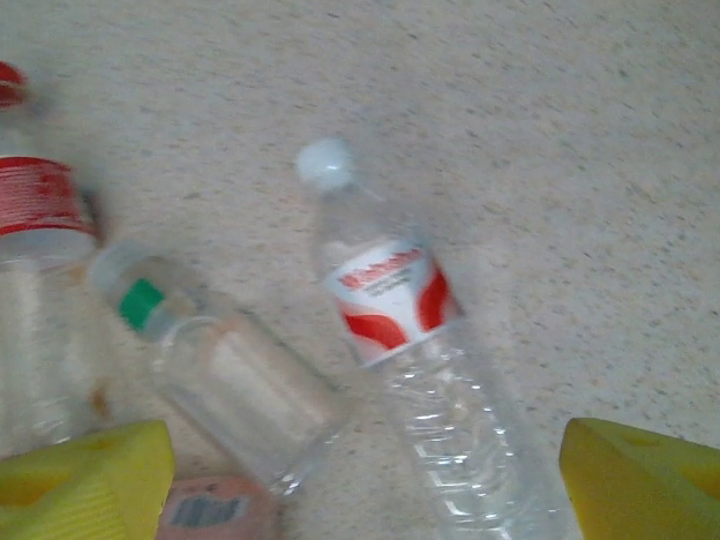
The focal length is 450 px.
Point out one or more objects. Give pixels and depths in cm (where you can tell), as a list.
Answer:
- green-capped clear bottle (219, 369)
- red-and-white label (407, 327): 20.6 cm

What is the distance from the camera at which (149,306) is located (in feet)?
0.768

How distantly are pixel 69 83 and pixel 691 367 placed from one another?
0.441 m

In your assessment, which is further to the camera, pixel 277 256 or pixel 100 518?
pixel 277 256

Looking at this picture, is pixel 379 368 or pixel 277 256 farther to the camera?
pixel 277 256

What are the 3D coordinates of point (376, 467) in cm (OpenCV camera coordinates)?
(1.0, 11.3, 25.6)

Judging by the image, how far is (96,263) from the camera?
244mm

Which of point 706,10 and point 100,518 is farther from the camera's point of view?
point 706,10

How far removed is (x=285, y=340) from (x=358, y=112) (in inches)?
6.07

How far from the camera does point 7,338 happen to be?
28.9 centimetres

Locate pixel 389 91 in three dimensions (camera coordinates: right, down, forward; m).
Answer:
(0.019, -0.117, 0.297)

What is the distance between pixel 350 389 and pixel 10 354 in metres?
0.221

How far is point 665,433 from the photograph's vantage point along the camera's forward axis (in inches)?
9.71

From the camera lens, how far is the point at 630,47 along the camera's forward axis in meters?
0.288

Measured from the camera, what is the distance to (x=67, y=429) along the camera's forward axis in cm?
27.5

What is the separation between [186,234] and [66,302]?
0.090 meters

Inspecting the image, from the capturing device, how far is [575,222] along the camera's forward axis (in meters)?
0.271

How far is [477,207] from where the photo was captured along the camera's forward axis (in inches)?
10.95
